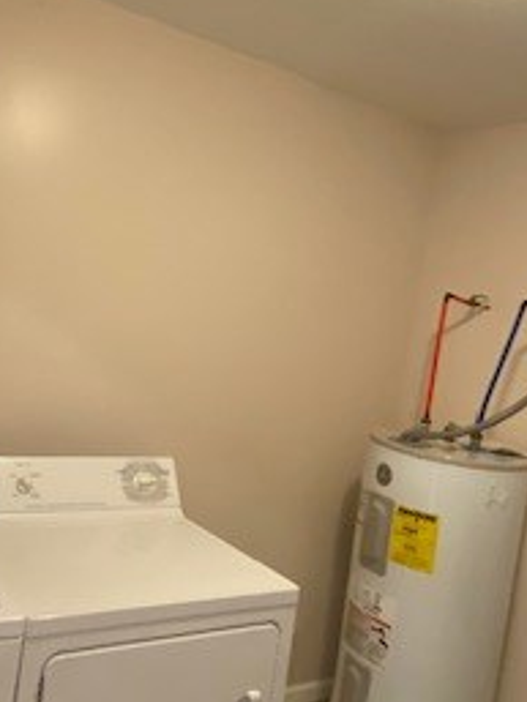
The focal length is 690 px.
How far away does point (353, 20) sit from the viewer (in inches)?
76.7

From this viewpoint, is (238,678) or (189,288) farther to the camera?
(189,288)

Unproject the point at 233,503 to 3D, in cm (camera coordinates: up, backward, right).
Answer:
(-53, -243, -13)

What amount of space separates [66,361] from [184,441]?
1.69ft

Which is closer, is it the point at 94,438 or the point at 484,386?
the point at 94,438

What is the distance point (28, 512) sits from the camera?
1.70m

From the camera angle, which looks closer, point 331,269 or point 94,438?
point 94,438

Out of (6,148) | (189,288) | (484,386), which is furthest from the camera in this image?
(484,386)

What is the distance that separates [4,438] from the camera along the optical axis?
186 cm

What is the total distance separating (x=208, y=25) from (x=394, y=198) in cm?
104

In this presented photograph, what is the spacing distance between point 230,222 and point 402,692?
155 centimetres

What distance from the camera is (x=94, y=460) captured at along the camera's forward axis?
186 centimetres

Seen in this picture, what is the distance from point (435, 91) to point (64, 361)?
60.5 inches

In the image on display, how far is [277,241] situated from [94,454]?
0.95 metres

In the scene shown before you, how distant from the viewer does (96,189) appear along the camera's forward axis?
6.40 ft

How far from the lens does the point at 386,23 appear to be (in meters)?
1.95

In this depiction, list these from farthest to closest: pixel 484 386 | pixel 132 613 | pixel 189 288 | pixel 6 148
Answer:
pixel 484 386 → pixel 189 288 → pixel 6 148 → pixel 132 613

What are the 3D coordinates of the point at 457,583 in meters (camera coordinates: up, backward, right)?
(-0.68, -2.16, 0.54)

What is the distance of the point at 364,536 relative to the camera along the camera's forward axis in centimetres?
230

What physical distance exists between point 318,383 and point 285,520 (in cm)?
52

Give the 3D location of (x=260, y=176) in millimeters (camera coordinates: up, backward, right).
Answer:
(584, -2332, -35)

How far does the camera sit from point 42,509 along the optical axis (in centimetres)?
173

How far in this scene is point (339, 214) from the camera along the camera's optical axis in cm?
258
